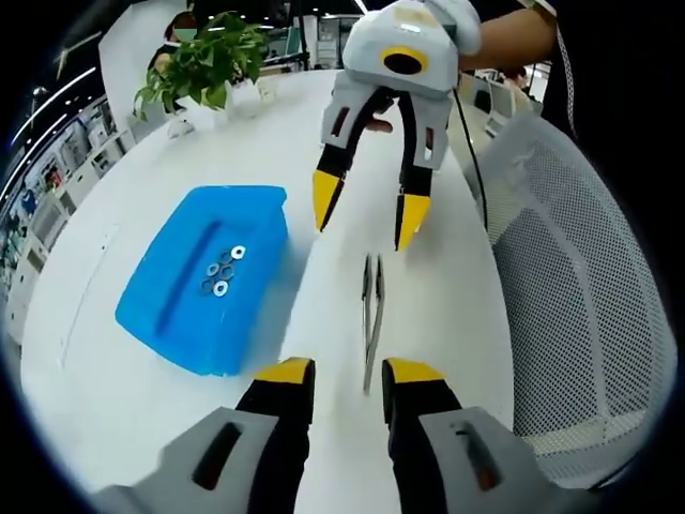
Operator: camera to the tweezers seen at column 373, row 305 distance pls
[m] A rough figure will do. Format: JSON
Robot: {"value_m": 0.18}
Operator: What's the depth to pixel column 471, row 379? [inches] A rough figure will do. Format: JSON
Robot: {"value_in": 6}
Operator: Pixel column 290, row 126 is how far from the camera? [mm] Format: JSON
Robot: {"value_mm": 418}
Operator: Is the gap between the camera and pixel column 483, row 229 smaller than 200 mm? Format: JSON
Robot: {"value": false}
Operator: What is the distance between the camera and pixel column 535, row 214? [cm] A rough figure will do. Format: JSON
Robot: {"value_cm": 22}
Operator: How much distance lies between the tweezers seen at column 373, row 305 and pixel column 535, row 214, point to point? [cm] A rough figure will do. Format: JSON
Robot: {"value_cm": 25}
